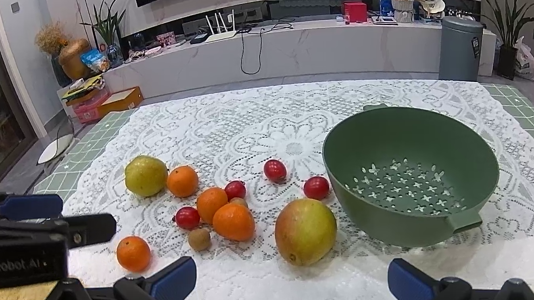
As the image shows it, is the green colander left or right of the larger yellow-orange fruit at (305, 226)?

Right.

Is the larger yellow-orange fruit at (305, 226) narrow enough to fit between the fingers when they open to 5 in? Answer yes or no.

Yes.

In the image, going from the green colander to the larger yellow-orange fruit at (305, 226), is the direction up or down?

Down.

